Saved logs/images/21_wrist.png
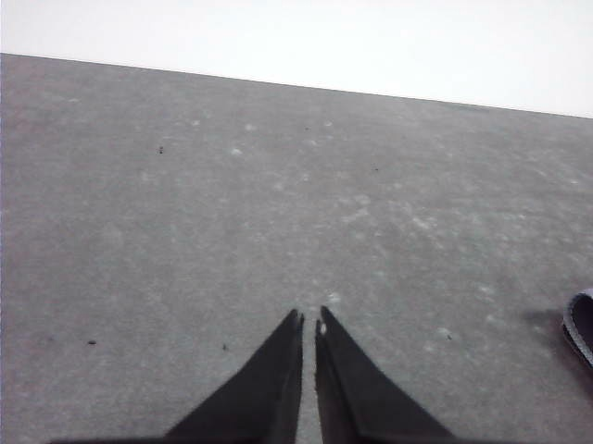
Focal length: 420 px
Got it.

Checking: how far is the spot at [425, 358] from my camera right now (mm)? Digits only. 268
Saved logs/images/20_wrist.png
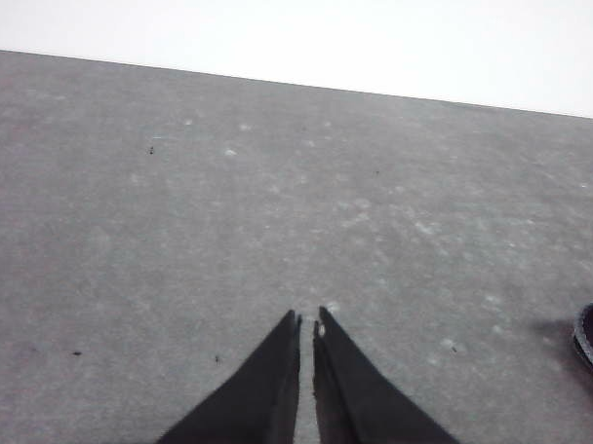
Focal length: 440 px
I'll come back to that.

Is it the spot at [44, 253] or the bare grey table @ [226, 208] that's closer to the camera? spot at [44, 253]
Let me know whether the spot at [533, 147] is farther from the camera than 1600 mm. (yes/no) no
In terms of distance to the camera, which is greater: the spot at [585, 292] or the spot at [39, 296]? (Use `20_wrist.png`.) spot at [585, 292]
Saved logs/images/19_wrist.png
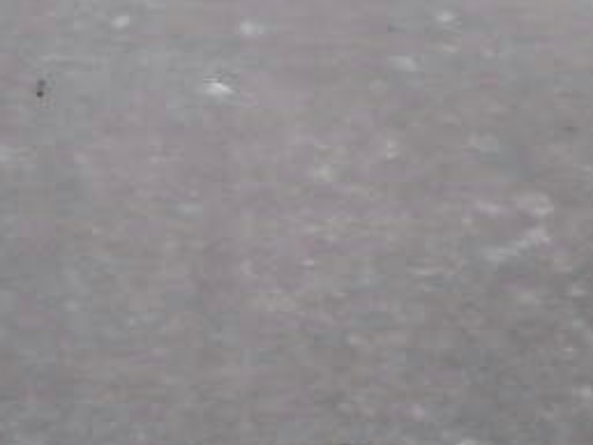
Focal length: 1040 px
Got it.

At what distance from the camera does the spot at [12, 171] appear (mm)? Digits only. 397
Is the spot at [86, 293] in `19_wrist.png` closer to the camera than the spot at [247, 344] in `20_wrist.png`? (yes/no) no
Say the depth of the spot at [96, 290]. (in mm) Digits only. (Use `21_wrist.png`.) 270
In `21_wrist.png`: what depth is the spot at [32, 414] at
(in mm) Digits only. 199
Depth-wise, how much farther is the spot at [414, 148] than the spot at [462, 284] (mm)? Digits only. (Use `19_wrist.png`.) 83
